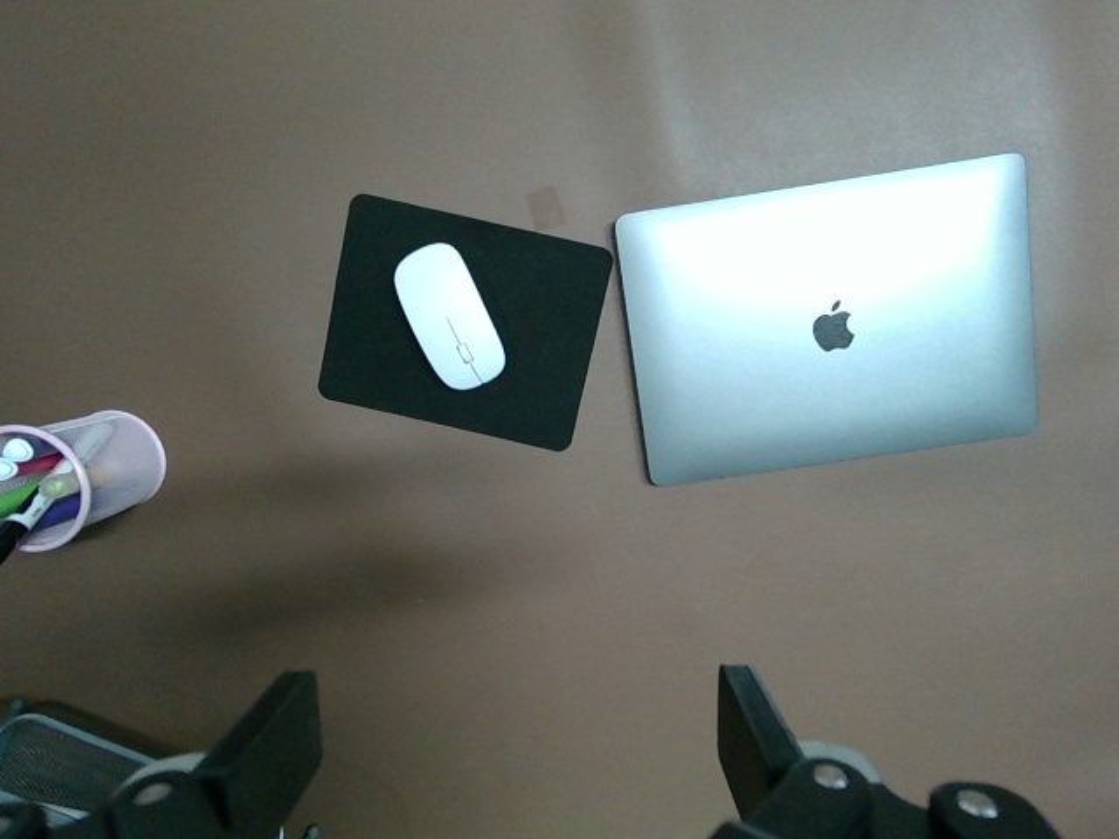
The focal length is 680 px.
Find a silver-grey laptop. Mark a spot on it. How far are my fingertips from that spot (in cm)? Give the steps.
Where the fingertips would meet: pixel (522, 683), depth: about 16.4 cm
Silver-grey laptop: pixel (845, 318), depth: about 50.9 cm
Ahead = object depth - fingertip depth = 50.9 - 16.4 = 34.5 cm
Right of the fingertips: about 22.2 cm
Down from the fingertips: about -14.4 cm
Straight-line distance = sqrt(ahead^2 + right^2 + down^2) = sqrt(34.5^2 + 22.2^2 + (-14.4)^2) = 43.5 cm
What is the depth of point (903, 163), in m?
0.496
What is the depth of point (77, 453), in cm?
47.5
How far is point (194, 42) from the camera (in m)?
0.500
